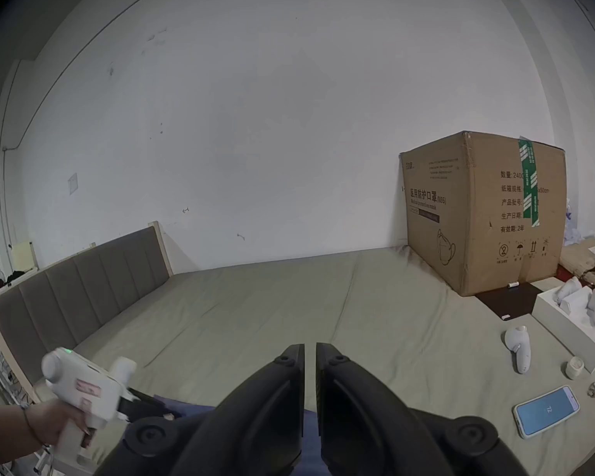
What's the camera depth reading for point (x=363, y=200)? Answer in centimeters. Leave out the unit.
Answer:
111.6
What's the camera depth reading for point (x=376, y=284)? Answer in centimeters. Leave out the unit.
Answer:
73.8
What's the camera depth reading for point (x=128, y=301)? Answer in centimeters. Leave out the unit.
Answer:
93.2
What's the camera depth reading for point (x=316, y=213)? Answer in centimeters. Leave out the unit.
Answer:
116.5
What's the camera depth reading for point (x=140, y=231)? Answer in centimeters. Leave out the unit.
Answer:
112.4
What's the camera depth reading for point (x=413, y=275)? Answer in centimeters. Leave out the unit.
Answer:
74.7
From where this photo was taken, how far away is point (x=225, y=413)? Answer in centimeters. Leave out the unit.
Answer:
5.1
